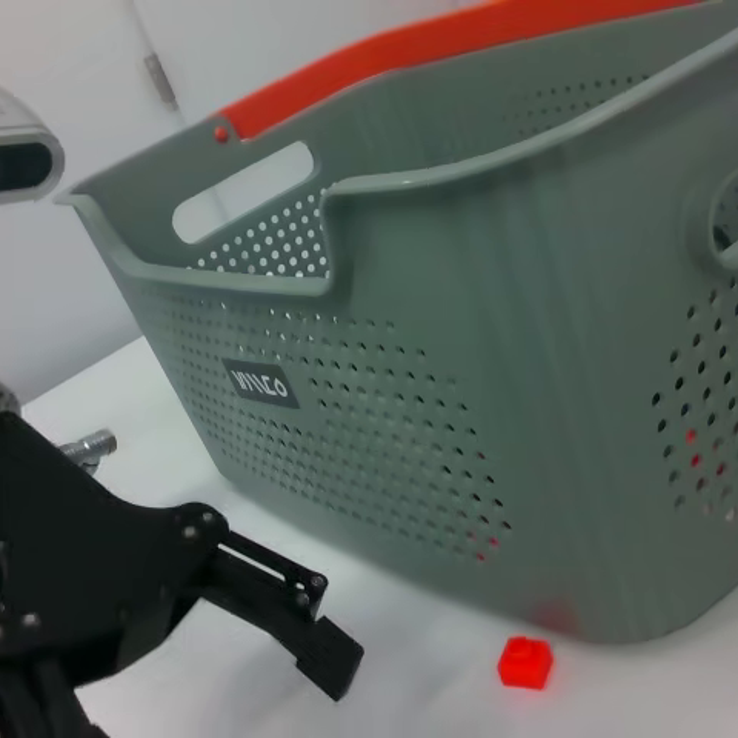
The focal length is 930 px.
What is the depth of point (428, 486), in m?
0.360
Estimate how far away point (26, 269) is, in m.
0.871
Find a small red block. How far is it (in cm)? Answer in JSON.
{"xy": [525, 661], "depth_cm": 34.8}
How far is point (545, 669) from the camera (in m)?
0.349
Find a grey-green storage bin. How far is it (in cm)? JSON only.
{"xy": [521, 377], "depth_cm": 29.2}
